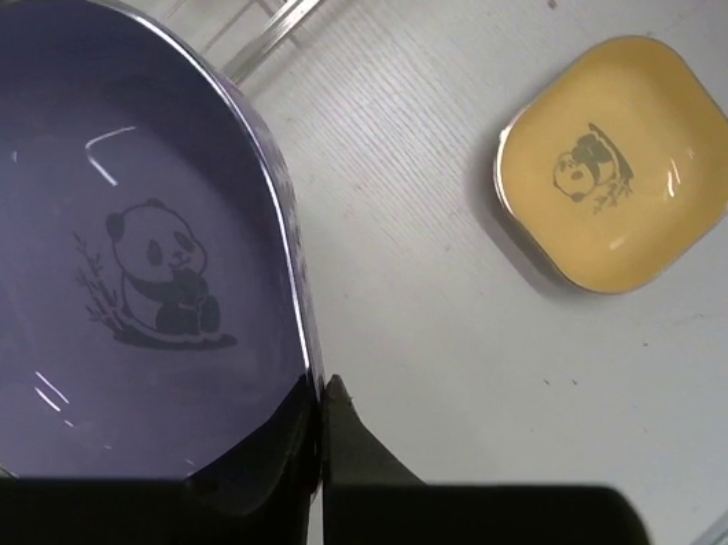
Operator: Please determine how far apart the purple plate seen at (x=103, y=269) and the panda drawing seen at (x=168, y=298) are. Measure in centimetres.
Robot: 2.4 centimetres
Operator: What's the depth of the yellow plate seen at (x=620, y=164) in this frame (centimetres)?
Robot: 37.8 centimetres
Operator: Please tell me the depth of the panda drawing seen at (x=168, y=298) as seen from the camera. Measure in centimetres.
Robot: 17.8 centimetres
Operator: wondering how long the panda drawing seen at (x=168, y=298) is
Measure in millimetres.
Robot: 47 millimetres
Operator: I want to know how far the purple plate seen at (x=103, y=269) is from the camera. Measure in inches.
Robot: 7.0 inches
